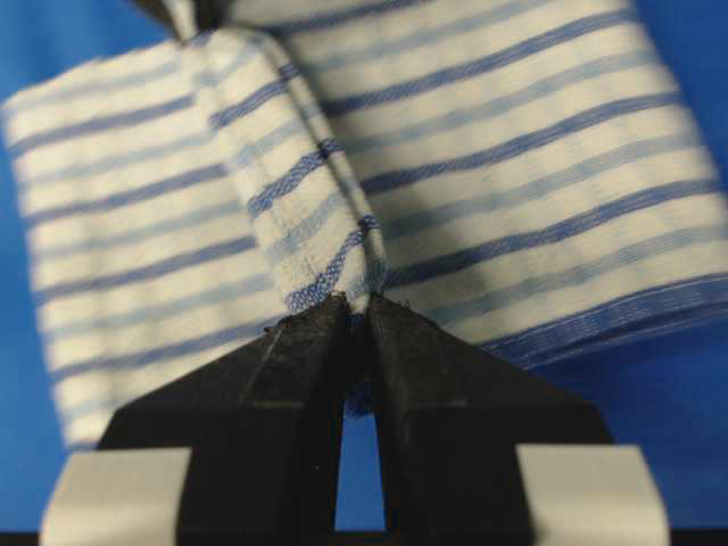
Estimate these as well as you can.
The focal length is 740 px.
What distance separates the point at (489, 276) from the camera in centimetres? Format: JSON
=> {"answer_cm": 21.0}
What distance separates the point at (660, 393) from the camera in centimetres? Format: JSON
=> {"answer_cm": 20.1}
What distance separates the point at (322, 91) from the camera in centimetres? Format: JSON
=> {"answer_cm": 22.7}
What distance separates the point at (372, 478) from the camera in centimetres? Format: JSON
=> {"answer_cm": 21.4}
